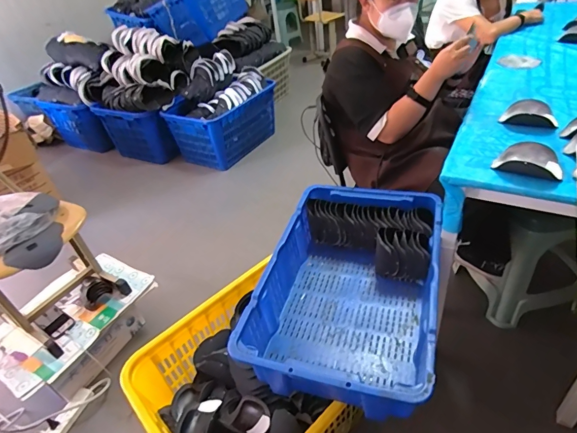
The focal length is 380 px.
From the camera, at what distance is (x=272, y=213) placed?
2.040 m

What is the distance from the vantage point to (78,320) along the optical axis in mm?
1389

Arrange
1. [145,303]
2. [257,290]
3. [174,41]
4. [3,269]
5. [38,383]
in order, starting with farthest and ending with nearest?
[174,41] > [145,303] > [38,383] > [3,269] > [257,290]

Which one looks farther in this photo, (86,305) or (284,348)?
(86,305)

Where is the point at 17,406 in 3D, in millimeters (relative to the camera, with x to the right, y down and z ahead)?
(-941, 660, 1351)

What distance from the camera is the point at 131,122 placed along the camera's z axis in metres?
2.518

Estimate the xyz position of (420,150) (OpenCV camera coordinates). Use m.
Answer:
(0.428, -0.213, 1.218)

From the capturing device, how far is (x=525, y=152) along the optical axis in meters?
0.871

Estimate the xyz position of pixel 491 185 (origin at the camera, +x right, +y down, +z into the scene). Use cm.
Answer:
(46.2, -7.0, 84.8)

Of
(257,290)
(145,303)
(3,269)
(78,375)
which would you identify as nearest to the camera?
(257,290)

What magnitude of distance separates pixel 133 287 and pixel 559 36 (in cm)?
202.0

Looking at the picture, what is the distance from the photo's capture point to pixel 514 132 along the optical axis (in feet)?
3.275

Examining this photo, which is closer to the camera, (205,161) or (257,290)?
(257,290)

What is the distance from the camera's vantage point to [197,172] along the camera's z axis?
8.159 feet

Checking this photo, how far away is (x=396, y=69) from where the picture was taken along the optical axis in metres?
1.175

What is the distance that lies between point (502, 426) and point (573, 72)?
48.13 inches

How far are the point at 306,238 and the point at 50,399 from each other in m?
1.075

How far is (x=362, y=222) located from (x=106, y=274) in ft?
3.311

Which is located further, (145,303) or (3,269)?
(145,303)

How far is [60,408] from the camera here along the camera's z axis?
4.446ft

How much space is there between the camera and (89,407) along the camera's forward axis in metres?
1.340

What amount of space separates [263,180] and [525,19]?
152.8cm

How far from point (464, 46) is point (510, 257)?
2.384 ft
